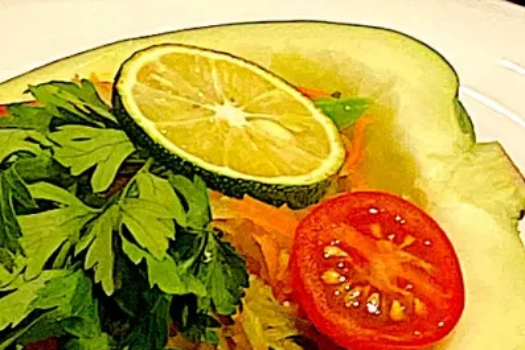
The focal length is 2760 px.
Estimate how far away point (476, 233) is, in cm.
51.1
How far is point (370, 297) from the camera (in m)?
0.489
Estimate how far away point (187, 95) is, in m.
0.513
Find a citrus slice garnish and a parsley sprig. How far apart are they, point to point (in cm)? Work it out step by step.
Citrus slice garnish: at (229, 122), depth ≈ 50.9 cm
Parsley sprig: at (31, 260), depth ≈ 48.5 cm
Offset across the image ≈ 4.5 cm
Depth offset = 50.9 - 48.5 = 2.4 cm
Straight-line distance = sqrt(offset across the image^2 + depth offset^2) = sqrt(4.5^2 + 2.4^2) = 5.1 cm
